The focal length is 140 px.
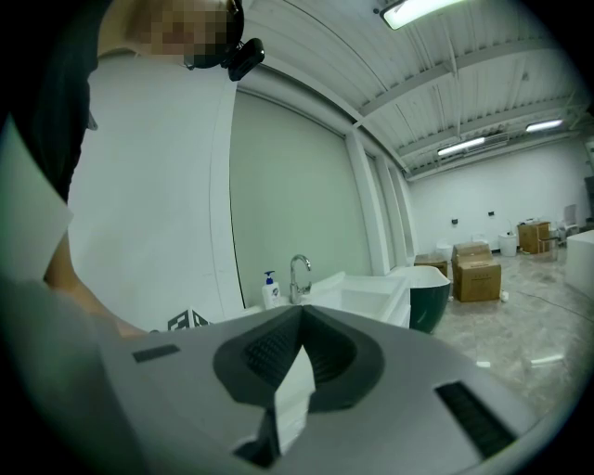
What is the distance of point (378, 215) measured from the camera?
1715 mm

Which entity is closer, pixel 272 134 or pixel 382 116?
pixel 272 134

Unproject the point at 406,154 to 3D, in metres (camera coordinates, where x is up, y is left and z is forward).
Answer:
(1.881, -2.482, 2.523)

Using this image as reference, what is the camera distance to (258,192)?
90.9 cm

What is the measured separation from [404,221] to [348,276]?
112.10 inches

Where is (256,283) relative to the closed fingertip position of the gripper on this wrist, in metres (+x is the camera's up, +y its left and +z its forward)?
(-0.239, 0.256, 0.698)

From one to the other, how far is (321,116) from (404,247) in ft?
8.34

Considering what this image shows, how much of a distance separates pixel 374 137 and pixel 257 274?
9.973ft

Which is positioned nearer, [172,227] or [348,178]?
[172,227]

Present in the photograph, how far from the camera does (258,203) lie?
896mm

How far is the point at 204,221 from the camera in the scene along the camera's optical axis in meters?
0.55

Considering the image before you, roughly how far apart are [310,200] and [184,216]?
941 mm

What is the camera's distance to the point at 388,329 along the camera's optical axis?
0.212 ft

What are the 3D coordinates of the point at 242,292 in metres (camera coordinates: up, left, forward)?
(-0.331, 0.330, 0.742)

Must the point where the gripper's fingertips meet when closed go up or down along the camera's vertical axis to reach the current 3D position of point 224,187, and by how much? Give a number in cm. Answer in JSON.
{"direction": "up", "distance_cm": 28.3}

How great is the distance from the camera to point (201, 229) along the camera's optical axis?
1.757ft

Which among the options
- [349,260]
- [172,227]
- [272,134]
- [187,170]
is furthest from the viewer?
[349,260]

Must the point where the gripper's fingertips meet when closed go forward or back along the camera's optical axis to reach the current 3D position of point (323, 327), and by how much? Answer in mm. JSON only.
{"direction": "back", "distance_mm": 24}

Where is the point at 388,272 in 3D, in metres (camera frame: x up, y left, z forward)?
(-0.506, -1.207, 1.701)

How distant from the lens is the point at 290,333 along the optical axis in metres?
0.09

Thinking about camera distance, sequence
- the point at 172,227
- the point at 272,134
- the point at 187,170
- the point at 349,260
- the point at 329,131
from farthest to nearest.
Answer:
the point at 329,131, the point at 349,260, the point at 272,134, the point at 187,170, the point at 172,227

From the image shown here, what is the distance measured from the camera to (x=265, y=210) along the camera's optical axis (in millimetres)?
925

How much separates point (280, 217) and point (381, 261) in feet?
4.75

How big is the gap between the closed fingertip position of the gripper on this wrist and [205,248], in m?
0.58

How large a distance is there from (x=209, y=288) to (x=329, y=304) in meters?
0.65

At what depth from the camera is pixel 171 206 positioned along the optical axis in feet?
1.52

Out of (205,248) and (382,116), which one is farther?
(382,116)
